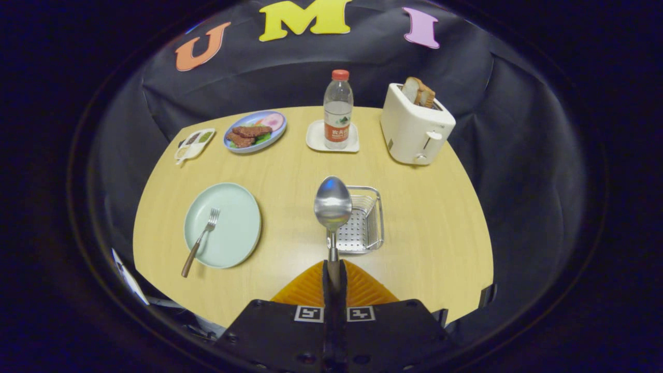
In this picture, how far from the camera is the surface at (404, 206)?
Depth: 33.1 cm.
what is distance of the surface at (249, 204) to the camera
Depth: 30.5 cm.
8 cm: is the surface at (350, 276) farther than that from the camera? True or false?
True.
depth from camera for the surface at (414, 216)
Depth: 31.8 cm.
